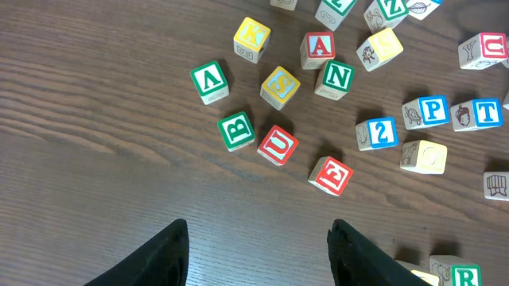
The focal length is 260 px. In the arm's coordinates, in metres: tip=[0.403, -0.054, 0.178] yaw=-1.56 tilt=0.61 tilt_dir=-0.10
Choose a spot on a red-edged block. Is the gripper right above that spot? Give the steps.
Red-edged block: at (280, 143)
Spot straight below the gripper: (242, 199)
Offset right in the picture ≈ 0.037 m
Offset up in the picture ≈ 0.057 m
Picture right, in the arm's axes = (cos(yaw), sin(yaw)) = (cos(-1.56), sin(-1.56)) = (0.011, -1.000)
Picture up, in the arm's axes = (-sin(yaw), cos(yaw)) = (1.000, 0.011)
Move = offset right * picture right + offset up * picture up = 0.037 * (0.011, -1.000) + 0.057 * (1.000, 0.011) = (0.057, -0.036) m
Goal = tip + move = (0.403, -0.054) + (0.057, -0.036) = (0.460, -0.090) m
Length of the move = sqrt(0.057^2 + (-0.036)^2) = 0.067 m
Lined up (within 0.02 m)? 0.067 >= 0.02, so no
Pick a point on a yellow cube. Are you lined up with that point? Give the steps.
Yellow cube: at (423, 154)
Spot straight below the gripper: (242, 199)
Offset right in the picture ≈ 0.184 m
Offset up in the picture ≈ 0.047 m
Picture right, in the arm's axes = (cos(yaw), sin(yaw)) = (cos(-1.56), sin(-1.56)) = (0.011, -1.000)
Picture up, in the arm's axes = (-sin(yaw), cos(yaw)) = (1.000, 0.011)
Move = offset right * picture right + offset up * picture up = 0.184 * (0.011, -1.000) + 0.047 * (1.000, 0.011) = (0.049, -0.183) m
Goal = tip + move = (0.403, -0.054) + (0.049, -0.183) = (0.452, -0.237) m
Length of the move = sqrt(0.049^2 + (-0.183)^2) = 0.189 m
Lined up (within 0.02 m)? 0.189 >= 0.02, so no
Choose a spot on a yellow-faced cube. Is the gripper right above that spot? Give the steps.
Yellow-faced cube: at (281, 84)
Spot straight below the gripper: (242, 199)
Offset right in the picture ≈ 0.038 m
Offset up in the picture ≈ 0.117 m
Picture right, in the arm's axes = (cos(yaw), sin(yaw)) = (cos(-1.56), sin(-1.56)) = (0.011, -1.000)
Picture up, in the arm's axes = (-sin(yaw), cos(yaw)) = (1.000, 0.011)
Move = offset right * picture right + offset up * picture up = 0.038 * (0.011, -1.000) + 0.117 * (1.000, 0.011) = (0.117, -0.037) m
Goal = tip + move = (0.403, -0.054) + (0.117, -0.037) = (0.520, -0.091) m
Length of the move = sqrt(0.117^2 + (-0.037)^2) = 0.123 m
Lined up (within 0.02 m)? 0.123 >= 0.02, so no
